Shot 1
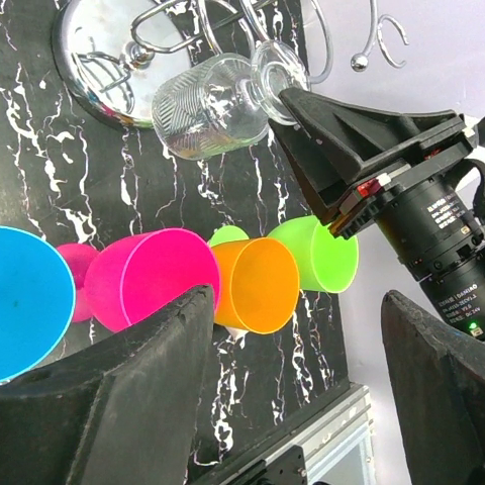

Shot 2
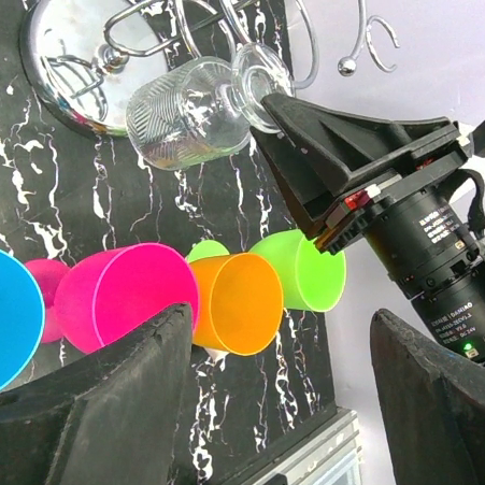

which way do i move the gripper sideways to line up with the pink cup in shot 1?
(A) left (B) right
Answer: A
